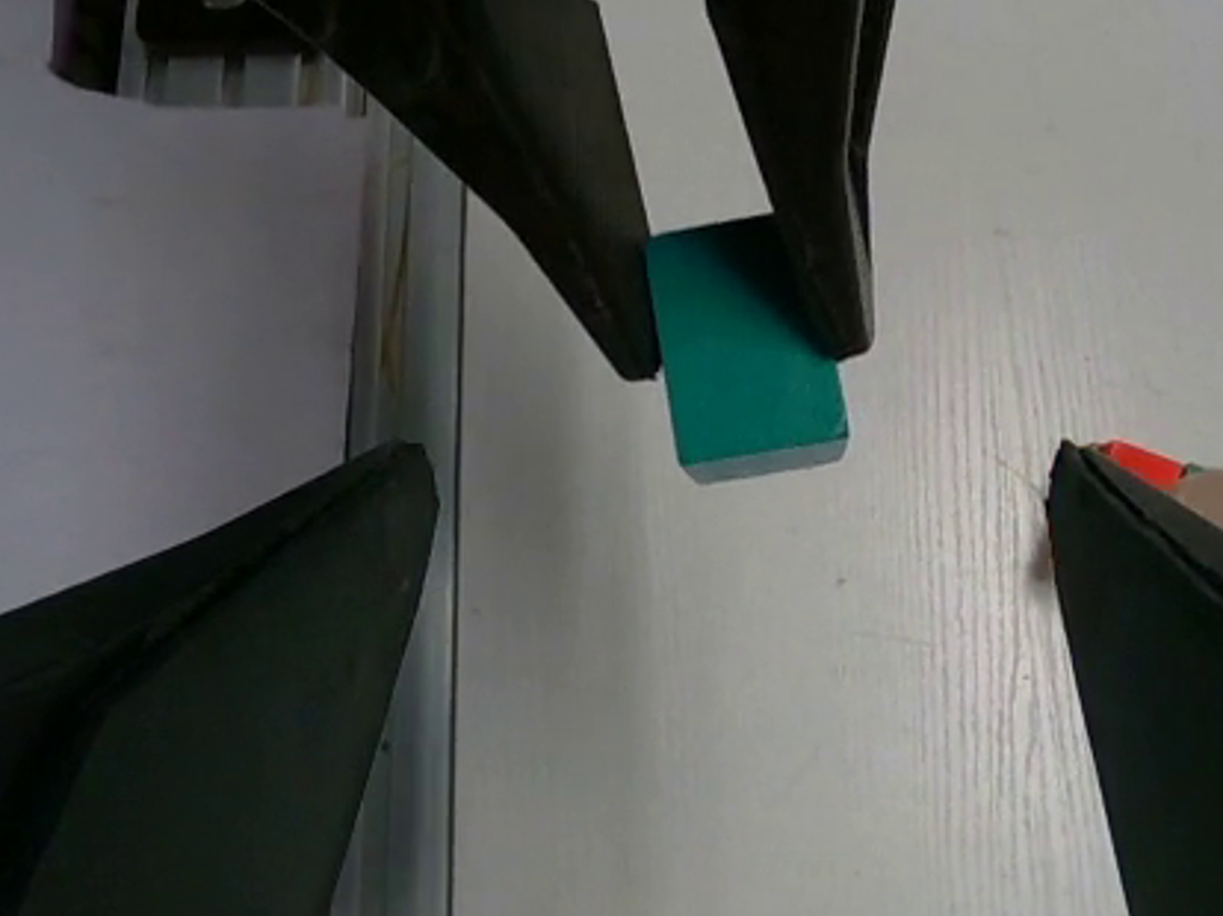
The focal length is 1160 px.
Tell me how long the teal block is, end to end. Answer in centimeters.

approximately 3.8 centimetres

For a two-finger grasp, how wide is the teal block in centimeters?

approximately 2.2 centimetres

